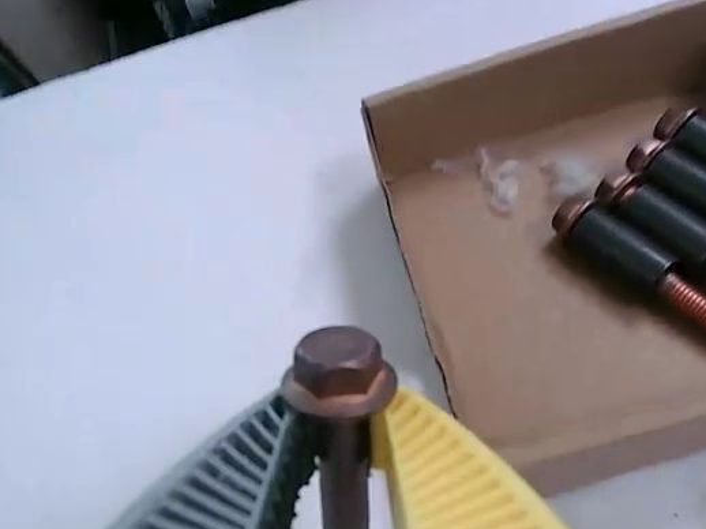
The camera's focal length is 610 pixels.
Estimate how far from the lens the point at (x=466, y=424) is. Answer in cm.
22
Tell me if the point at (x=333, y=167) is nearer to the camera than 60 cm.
yes
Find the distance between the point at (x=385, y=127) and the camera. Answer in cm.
29
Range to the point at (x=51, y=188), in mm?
374
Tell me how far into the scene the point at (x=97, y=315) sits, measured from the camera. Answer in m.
0.30
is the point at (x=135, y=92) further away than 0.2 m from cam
yes
